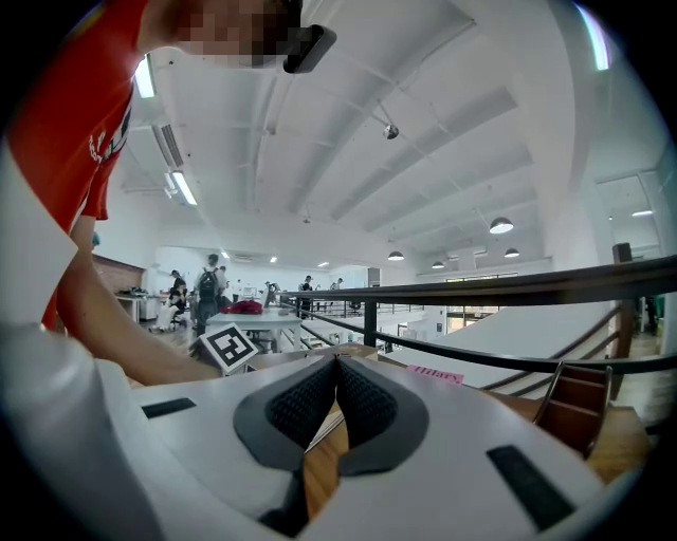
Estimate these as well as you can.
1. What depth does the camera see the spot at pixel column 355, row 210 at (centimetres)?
474.1 centimetres
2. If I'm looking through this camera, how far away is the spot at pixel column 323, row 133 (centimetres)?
225.4 centimetres
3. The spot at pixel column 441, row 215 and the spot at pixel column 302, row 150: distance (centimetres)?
430.1 centimetres
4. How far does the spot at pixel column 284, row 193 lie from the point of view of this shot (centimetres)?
380.1 centimetres
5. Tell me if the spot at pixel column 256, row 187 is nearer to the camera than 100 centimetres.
nope
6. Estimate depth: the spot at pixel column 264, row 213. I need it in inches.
170.1 inches
